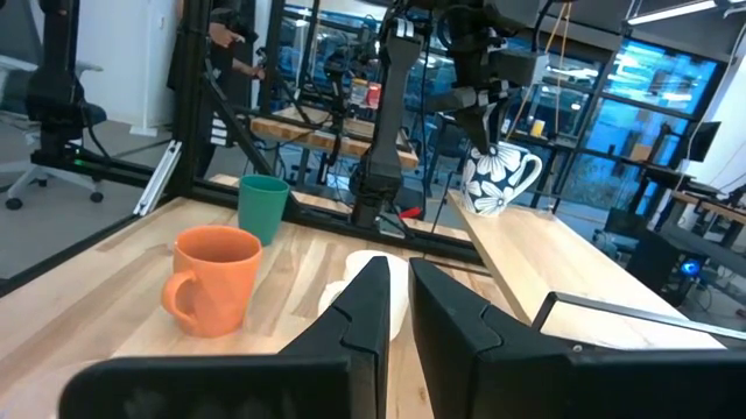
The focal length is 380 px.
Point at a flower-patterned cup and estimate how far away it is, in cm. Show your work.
Pixel: (493, 186)
Endpoints: (486, 216), (510, 144)
Size in pixels = √((510 - 486)² + (216 - 144)²) = 76 px
Real size ≈ 10.8 cm
Depth = focal length × real size / size in pixels = 380 × 10.8 / 76 = 54.0 cm
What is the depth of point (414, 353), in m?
0.459
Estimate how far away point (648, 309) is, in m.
0.377
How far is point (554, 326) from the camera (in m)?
0.301
